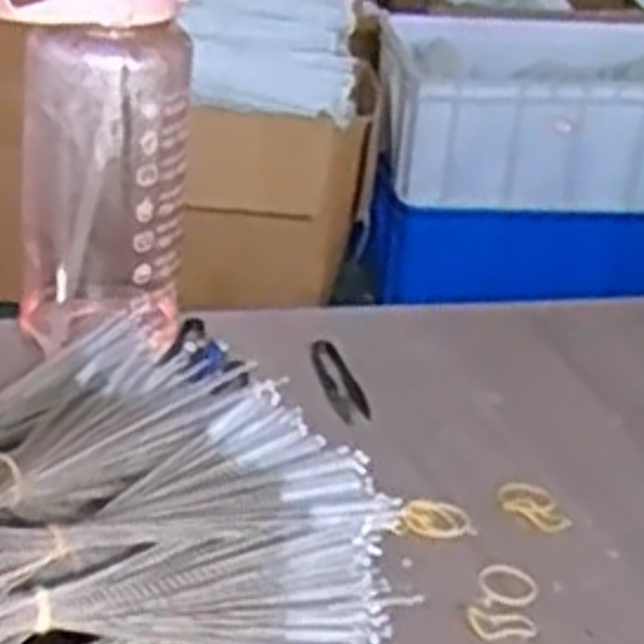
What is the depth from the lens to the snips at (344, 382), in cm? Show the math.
Edge pixels: (313, 340), (365, 421)
Real size across the view ≈ 6.5 cm
Size in the image = √((365 − 313)² + (421 − 340)²) = 96 px
Focal length ≈ 1400 px
Distance = focal length × real size / size in the image = 1400 × 6.5 / 96 = 94.8 cm
